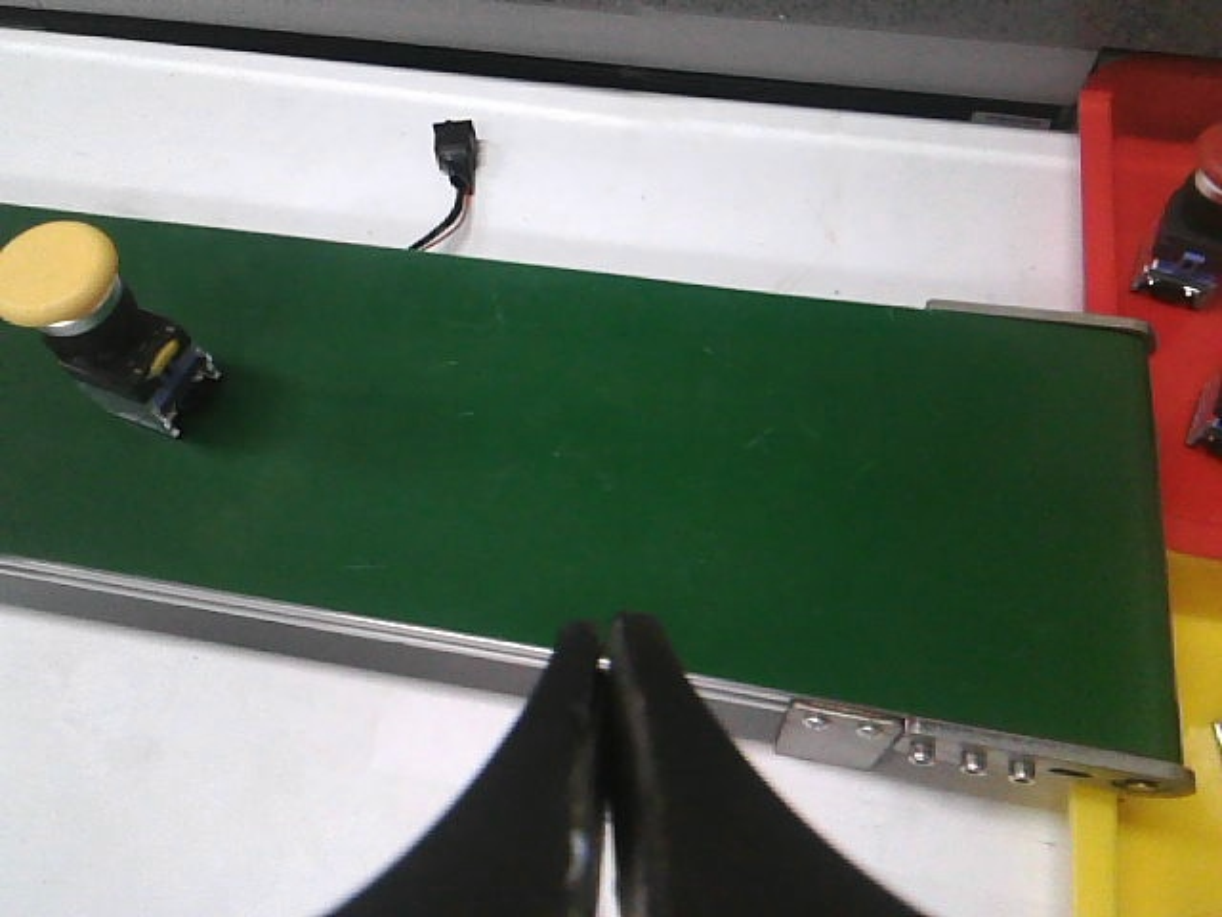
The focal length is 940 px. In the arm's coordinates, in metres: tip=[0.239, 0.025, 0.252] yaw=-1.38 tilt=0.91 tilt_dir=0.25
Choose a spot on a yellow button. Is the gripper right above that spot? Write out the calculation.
Yellow button: at (62, 266)
Going straight down, the gripper lands at: (679, 876)
Error right in the picture: about -0.170 m
Error up in the picture: about 0.158 m
Picture right, in the arm's axes = (cos(yaw), sin(yaw)) = (cos(-1.38), sin(-1.38)) = (0.190, -0.982)
Picture up, in the arm's axes = (-sin(yaw), cos(yaw)) = (0.982, 0.190)
Move = error right * picture right + error up * picture up = -0.170 * (0.190, -0.982) + 0.158 * (0.982, 0.190) = (0.123, 0.197) m
Goal = tip + move = (0.239, 0.025) + (0.123, 0.197) = (0.362, 0.222) m
Distance to move = sqrt(0.123^2 + 0.197^2) = 0.232 m
Lined up (within 0.02 m)? 0.232 >= 0.02, so no
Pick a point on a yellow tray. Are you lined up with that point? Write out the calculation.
Yellow tray: at (1148, 854)
Going straight down, the gripper lands at: (679, 876)
Error right in the picture: about 0.154 m
Error up in the picture: about 0.011 m
Picture right, in the arm's axes = (cos(yaw), sin(yaw)) = (cos(-1.38), sin(-1.38)) = (0.190, -0.982)
Picture up, in the arm's axes = (-sin(yaw), cos(yaw)) = (0.982, 0.190)
Move = error right * picture right + error up * picture up = 0.154 * (0.190, -0.982) + 0.011 * (0.982, 0.190) = (0.040, -0.149) m
Goal = tip + move = (0.239, 0.025) + (0.040, -0.149) = (0.279, -0.124) m
Distance to move = sqrt(0.040^2 + (-0.149)^2) = 0.154 m
Lined up (within 0.02 m)? 0.154 >= 0.02, so no
